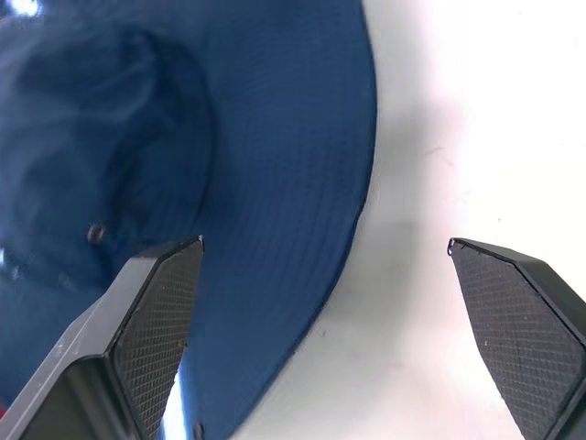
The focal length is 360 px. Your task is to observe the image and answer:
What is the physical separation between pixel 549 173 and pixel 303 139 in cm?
9.4

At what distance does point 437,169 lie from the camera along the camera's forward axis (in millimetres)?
139

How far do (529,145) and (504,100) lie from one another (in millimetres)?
19

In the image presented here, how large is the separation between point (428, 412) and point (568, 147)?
0.339 feet

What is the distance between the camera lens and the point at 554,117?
119mm

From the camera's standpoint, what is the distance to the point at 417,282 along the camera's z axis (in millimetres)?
139

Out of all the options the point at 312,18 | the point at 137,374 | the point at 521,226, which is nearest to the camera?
the point at 137,374

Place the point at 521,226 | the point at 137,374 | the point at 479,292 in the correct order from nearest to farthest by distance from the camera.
the point at 137,374, the point at 479,292, the point at 521,226

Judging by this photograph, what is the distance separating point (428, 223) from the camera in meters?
0.14

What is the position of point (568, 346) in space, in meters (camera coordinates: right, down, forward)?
(0.047, 0.021, 0.061)

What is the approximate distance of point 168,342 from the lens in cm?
7.7

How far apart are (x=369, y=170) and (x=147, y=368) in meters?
0.11

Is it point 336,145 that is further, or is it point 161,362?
point 336,145

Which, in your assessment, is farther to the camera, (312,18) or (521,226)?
(312,18)

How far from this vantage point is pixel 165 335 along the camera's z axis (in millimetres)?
74

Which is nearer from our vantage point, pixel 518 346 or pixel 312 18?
pixel 518 346

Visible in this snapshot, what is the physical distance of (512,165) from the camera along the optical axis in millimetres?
125

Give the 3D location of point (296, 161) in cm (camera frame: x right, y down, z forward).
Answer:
(0.1, -2.7, 16.4)

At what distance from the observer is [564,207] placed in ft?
0.38

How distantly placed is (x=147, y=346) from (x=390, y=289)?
101mm

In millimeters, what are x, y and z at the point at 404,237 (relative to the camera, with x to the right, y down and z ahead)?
(44, 7, 143)

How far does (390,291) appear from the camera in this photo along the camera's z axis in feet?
0.47

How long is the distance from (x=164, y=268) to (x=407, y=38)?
13.4cm
